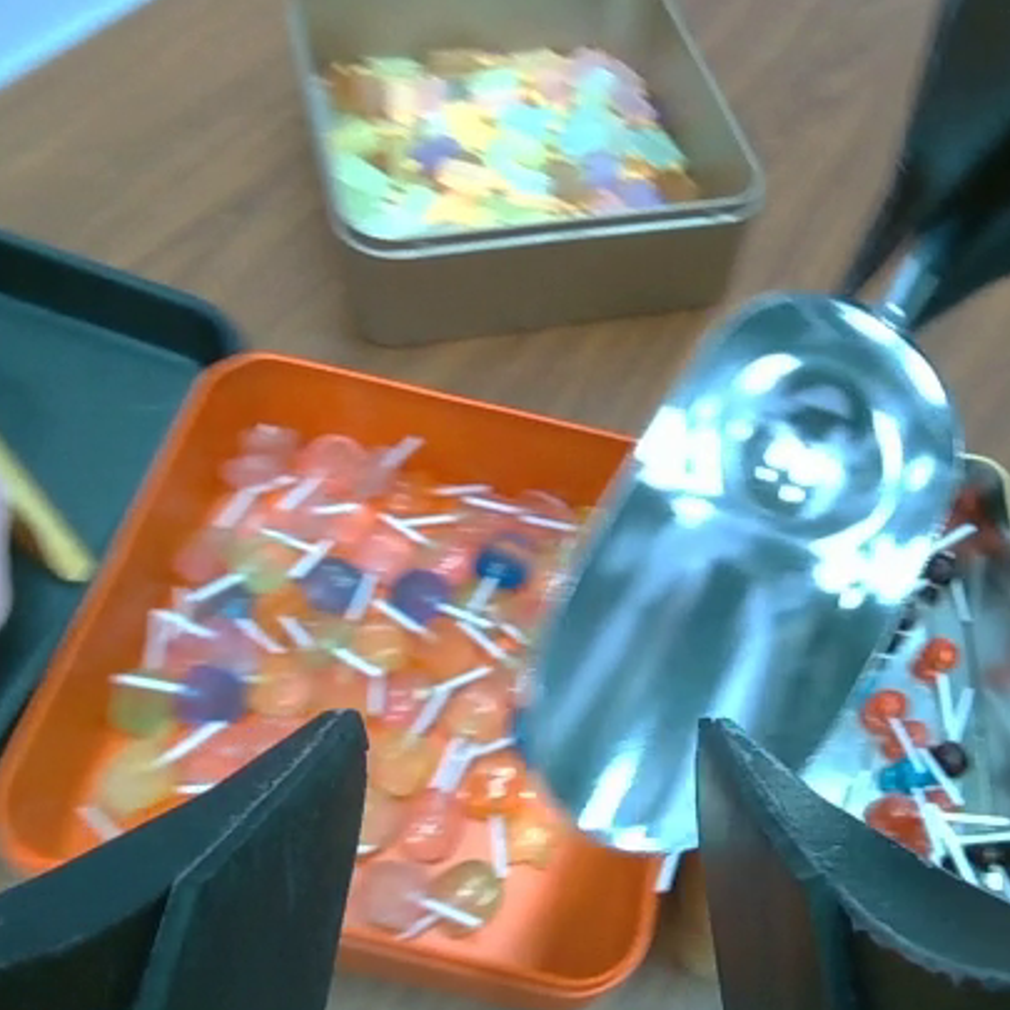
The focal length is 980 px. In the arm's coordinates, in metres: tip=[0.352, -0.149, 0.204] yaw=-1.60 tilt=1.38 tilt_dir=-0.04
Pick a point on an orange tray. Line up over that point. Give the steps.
Orange tray: at (569, 936)
Going straight down, the gripper lands at: (511, 955)
Offset right in the picture ≈ 0.018 m
Offset up in the picture ≈ 0.005 m
Picture right, in the arm's axes = (cos(yaw), sin(yaw)) = (cos(-1.60), sin(-1.60)) = (-0.029, -1.000)
Picture up, in the arm's axes = (-sin(yaw), cos(yaw)) = (1.000, -0.029)
Move = offset right × picture right + offset up × picture up = 0.018 × (-0.029, -1.000) + 0.005 × (1.000, -0.029) = (0.004, -0.018) m
Target = tip + move = (0.352, -0.149) + (0.004, -0.018) = (0.356, -0.167) m
Length of the move = √(0.004² + (-0.018)²) = 0.018 m
Lined up to begin with (within 0.02 m)? 0.018 < 0.02, so yes
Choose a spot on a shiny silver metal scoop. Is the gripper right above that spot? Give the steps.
Shiny silver metal scoop: at (756, 549)
Going straight down, the gripper lands at: (511, 955)
Offset right in the picture ≈ 0.045 m
Offset up in the picture ≈ 0.047 m
Picture right, in the arm's axes = (cos(yaw), sin(yaw)) = (cos(-1.60), sin(-1.60)) = (-0.029, -1.000)
Picture up, in the arm's axes = (-sin(yaw), cos(yaw)) = (1.000, -0.029)
Move = offset right × picture right + offset up × picture up = 0.045 × (-0.029, -1.000) + 0.047 × (1.000, -0.029) = (0.046, -0.046) m
Target = tip + move = (0.352, -0.149) + (0.046, -0.046) = (0.398, -0.195) m
Length of the move = √(0.046² + (-0.046)²) = 0.065 m
Lined up (within 0.02 m)? 0.065 ≥ 0.02, so no
